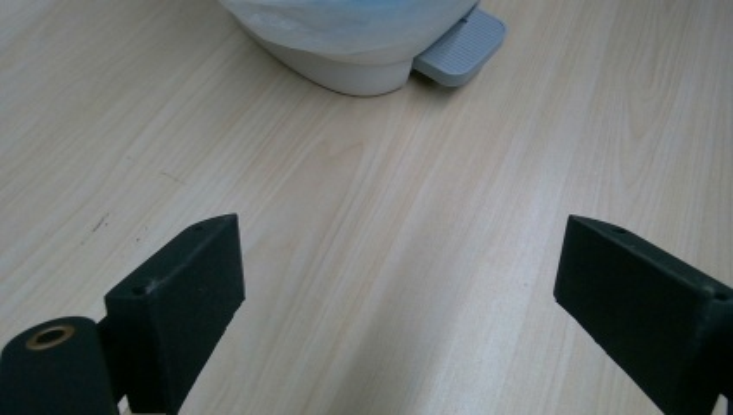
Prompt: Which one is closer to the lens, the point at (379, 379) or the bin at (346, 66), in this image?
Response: That would be the point at (379, 379).

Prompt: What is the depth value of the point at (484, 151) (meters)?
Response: Roughly 0.246 m.

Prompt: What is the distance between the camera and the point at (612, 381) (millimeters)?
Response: 188 mm, roughly.

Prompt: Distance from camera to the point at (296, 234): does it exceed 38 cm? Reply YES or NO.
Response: NO

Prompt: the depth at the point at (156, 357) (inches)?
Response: It's roughly 2.5 in from the lens.

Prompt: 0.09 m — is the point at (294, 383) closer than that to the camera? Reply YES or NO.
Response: NO

